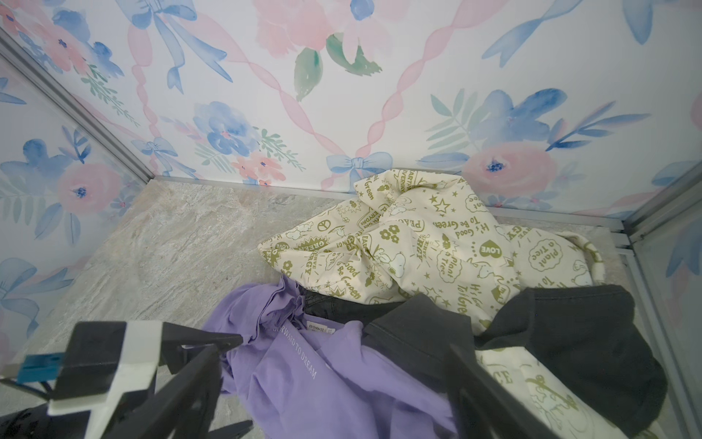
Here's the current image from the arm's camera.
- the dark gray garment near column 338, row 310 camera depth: 0.402 m
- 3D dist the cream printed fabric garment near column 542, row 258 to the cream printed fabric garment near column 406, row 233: 0.199 m
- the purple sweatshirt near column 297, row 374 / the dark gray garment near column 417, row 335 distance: 0.175 m
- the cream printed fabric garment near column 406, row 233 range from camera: 0.378 m
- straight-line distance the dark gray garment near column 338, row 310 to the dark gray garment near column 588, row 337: 0.326 m
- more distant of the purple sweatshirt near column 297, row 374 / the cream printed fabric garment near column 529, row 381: the purple sweatshirt
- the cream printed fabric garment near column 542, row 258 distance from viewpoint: 0.359 m
